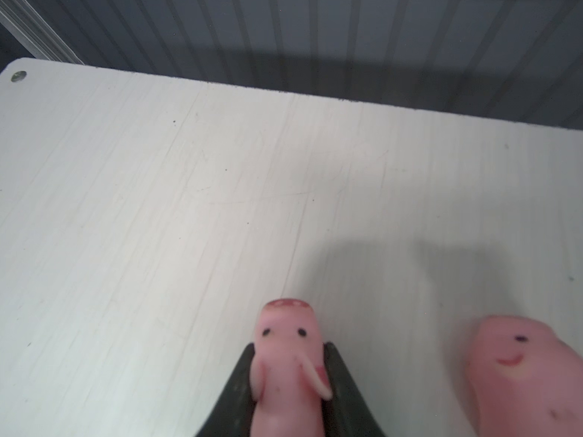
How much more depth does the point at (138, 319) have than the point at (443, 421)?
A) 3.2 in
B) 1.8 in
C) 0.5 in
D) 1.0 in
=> D
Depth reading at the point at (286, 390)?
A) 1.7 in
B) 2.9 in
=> B
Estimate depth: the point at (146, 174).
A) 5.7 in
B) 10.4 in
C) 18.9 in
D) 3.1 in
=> A
